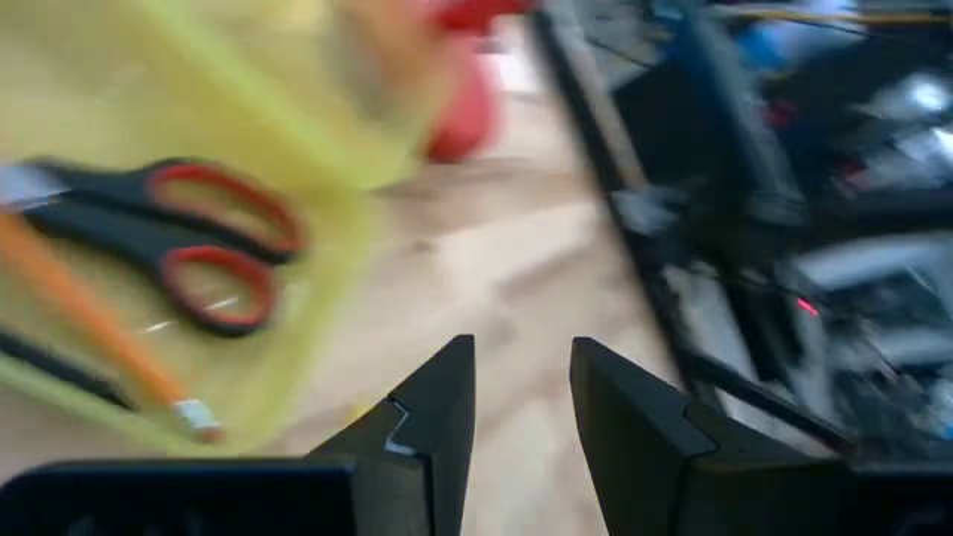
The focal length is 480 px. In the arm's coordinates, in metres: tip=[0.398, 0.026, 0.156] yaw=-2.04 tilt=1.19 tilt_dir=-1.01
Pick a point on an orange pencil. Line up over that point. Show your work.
Orange pencil: pixel (27, 255)
Spot straight below the gripper: (210, 448)
Gap right in the image ≈ -0.078 m
Gap up in the image ≈ 0.050 m
Image right, in the arm's axes = (cos(yaw), sin(yaw)) = (cos(-2.04), sin(-2.04)) = (-0.452, -0.892)
Image up, in the arm's axes = (-sin(yaw), cos(yaw)) = (0.892, -0.452)
Move = gap right × image right + gap up × image up = -0.078 × (-0.452, -0.892) + 0.050 × (0.892, -0.452) = (0.080, 0.047) m
New position = tip + move = (0.398, 0.026) + (0.080, 0.047) = (0.478, 0.073) m
Distance to move = √(0.080² + 0.047²) = 0.093 m
Lined up to begin with (within 0.02 m)? 0.093 ≥ 0.02, so no
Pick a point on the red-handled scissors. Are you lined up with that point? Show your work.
Red-handled scissors: pixel (107, 209)
Spot straight below the gripper: (210, 448)
Gap right in the image ≈ -0.065 m
Gap up in the image ≈ 0.073 m
Image right, in the arm's axes = (cos(yaw), sin(yaw)) = (cos(-2.04), sin(-2.04)) = (-0.452, -0.892)
Image up, in the arm's axes = (-sin(yaw), cos(yaw)) = (0.892, -0.452)
Move = gap right × image right + gap up × image up = -0.065 × (-0.452, -0.892) + 0.073 × (0.892, -0.452) = (0.094, 0.025) m
New position = tip + move = (0.398, 0.026) + (0.094, 0.025) = (0.492, 0.051) m
Distance to move = √(0.094² + 0.025²) = 0.097 m
Lined up (within 0.02 m)? 0.097 ≥ 0.02, so no
